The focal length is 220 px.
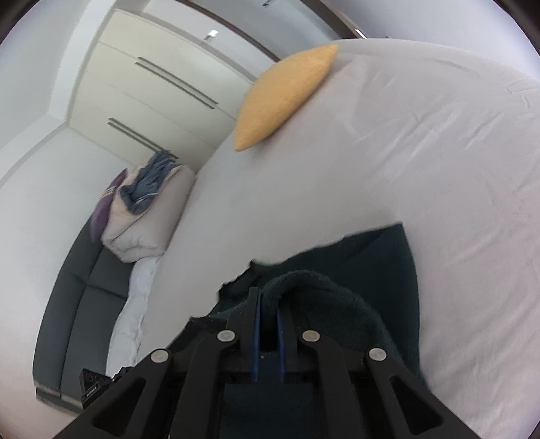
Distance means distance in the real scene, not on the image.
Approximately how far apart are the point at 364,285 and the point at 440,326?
0.081 metres

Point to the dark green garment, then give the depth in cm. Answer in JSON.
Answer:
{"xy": [390, 261], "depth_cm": 16.9}

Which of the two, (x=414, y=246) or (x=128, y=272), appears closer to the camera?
(x=414, y=246)

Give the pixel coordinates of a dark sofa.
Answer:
(80, 293)

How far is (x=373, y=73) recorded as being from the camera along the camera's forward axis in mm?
349

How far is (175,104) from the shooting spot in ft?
6.141

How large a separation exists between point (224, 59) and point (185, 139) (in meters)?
0.962

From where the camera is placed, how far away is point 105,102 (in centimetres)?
167.7

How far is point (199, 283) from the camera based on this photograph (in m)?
0.512

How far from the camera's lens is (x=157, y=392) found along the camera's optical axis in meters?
0.043

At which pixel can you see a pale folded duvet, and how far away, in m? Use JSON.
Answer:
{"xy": [144, 221], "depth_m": 1.120}

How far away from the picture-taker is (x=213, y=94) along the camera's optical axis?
6.113 feet

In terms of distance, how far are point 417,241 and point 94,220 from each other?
5.172ft

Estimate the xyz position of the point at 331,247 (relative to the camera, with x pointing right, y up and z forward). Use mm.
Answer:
(68, -30, 235)

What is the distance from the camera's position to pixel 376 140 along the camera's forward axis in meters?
0.274

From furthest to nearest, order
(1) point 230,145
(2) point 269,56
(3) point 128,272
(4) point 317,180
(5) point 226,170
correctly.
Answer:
1. (2) point 269,56
2. (3) point 128,272
3. (1) point 230,145
4. (5) point 226,170
5. (4) point 317,180

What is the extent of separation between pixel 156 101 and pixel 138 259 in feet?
5.270

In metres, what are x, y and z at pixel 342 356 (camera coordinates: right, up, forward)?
(0.025, -0.047, 0.062)

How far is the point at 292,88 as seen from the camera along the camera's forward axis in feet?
1.684

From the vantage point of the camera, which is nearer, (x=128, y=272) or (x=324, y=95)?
(x=324, y=95)

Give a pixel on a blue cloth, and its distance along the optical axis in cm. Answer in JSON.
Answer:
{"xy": [148, 182], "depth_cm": 115.9}
